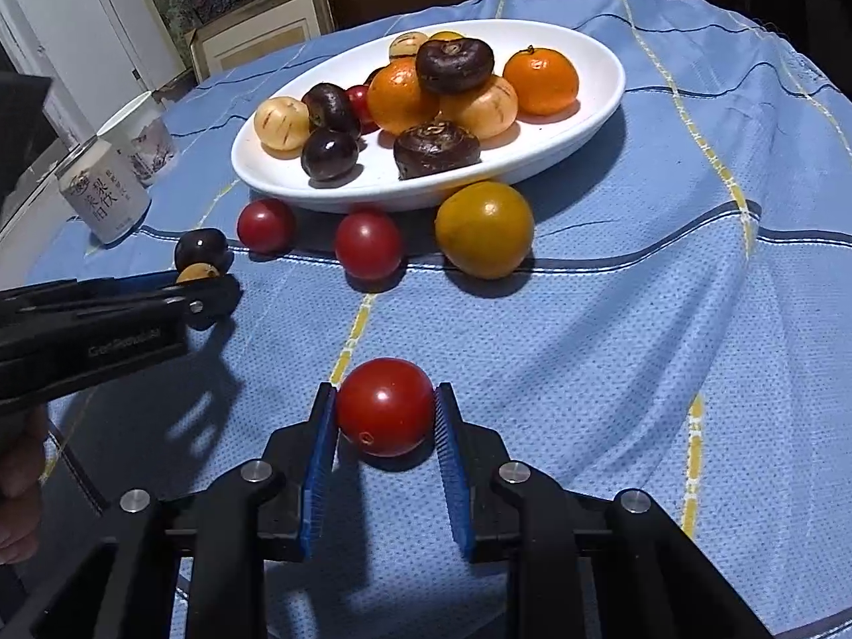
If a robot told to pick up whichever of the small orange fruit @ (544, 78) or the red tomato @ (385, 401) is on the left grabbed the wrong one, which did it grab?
The small orange fruit.
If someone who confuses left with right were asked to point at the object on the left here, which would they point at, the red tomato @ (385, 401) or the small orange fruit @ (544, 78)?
The small orange fruit.
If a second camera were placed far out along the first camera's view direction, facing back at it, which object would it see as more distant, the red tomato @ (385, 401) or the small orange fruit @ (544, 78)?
The red tomato.
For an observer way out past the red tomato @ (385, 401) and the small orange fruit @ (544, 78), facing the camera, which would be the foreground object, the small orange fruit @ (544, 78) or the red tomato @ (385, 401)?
The small orange fruit.
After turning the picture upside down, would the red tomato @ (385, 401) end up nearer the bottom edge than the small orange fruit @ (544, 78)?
No.
